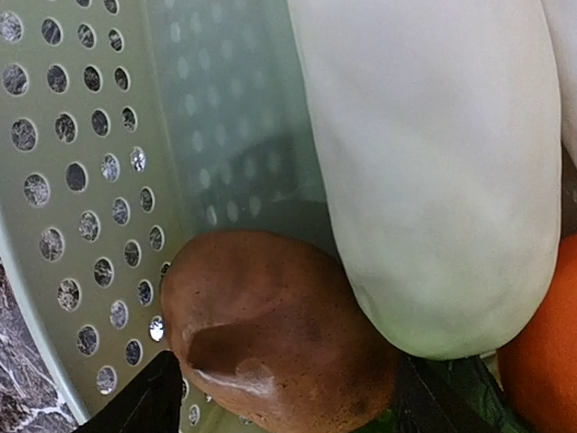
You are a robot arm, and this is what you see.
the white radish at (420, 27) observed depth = 6.4 cm.
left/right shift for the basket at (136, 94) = 5.7 cm to the left.
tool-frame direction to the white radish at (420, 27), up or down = Up.
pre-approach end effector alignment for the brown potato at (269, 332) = 0.5 cm to the left, then 0.9 cm up.
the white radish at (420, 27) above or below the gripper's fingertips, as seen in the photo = Above.
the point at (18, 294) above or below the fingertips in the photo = Above.
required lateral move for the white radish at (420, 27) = Right.
